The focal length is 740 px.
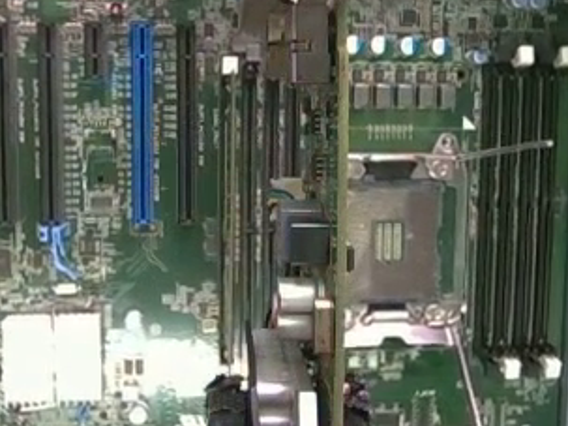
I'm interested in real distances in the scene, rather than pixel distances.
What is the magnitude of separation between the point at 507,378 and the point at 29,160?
0.805ft

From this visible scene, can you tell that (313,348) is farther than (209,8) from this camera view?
No

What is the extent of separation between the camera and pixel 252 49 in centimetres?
32.4

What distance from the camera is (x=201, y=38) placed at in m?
0.333

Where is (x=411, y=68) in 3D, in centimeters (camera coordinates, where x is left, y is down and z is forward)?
(-6.0, -6.8, 34.8)

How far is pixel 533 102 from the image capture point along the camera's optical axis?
0.356 meters

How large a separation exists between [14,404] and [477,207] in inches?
9.34

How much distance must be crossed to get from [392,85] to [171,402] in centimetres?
18.3

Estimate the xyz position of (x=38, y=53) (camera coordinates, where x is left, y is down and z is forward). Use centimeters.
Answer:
(10.9, -7.1, 32.0)

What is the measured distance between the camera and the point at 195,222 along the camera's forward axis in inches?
13.48

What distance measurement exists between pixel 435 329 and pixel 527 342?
50 mm

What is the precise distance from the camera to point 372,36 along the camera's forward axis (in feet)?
1.129

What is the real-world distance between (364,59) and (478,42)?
56 millimetres

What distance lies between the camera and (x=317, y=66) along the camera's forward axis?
5.28 inches

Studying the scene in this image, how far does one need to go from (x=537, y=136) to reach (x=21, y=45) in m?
0.245

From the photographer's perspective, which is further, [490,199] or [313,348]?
[490,199]

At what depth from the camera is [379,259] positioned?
0.356m

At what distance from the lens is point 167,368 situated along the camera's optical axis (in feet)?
1.147

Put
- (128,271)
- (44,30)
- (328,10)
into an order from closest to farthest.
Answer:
1. (328,10)
2. (44,30)
3. (128,271)

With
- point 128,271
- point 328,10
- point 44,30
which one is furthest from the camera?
point 128,271

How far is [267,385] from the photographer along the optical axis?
135 millimetres

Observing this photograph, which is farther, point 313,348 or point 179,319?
point 179,319

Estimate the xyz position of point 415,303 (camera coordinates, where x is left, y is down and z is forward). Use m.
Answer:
(-0.063, 0.043, 0.361)
